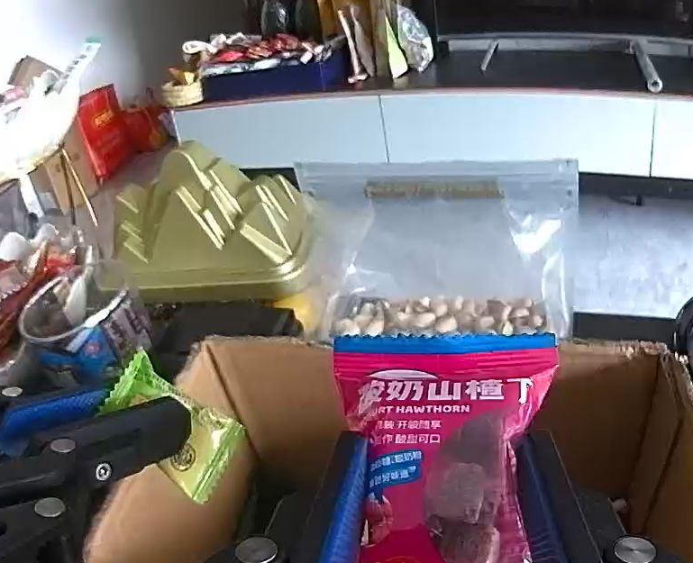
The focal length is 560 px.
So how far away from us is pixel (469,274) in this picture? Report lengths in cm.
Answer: About 38.9 cm
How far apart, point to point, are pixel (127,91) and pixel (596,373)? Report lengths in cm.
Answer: About 282.2 cm
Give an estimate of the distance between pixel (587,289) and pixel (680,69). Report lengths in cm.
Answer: About 62.7 cm
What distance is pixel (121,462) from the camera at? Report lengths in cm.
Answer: About 13.6 cm
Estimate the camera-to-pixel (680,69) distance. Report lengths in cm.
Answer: About 111.6 cm
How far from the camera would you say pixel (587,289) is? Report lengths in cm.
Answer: About 109.6 cm
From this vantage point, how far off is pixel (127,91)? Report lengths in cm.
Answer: About 255.5 cm
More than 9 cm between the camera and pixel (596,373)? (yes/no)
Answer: Yes
